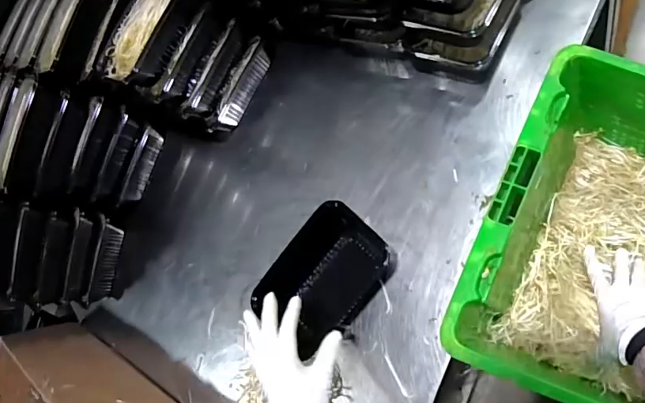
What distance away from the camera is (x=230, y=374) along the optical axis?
2.321 ft

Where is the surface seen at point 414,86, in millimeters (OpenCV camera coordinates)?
(124, -167, 685)

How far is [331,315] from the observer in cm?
63.9

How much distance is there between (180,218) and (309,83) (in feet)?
1.045

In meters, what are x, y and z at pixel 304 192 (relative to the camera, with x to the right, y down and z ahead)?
(-0.028, -0.014, 0.741)

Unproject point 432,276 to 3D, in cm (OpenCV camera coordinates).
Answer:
(13.7, 9.3, 59.0)

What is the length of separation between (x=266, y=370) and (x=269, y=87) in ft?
1.573

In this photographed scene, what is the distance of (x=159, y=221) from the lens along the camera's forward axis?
34.46 inches

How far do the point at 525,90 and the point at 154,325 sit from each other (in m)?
0.704

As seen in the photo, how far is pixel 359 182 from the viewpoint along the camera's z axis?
689 mm

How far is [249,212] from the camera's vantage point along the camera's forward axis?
784mm

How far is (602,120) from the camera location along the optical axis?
0.608 metres

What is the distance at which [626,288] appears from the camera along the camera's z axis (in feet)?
1.604

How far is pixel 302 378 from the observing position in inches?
19.94

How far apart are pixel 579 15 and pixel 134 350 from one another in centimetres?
92.7

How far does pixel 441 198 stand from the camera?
616mm
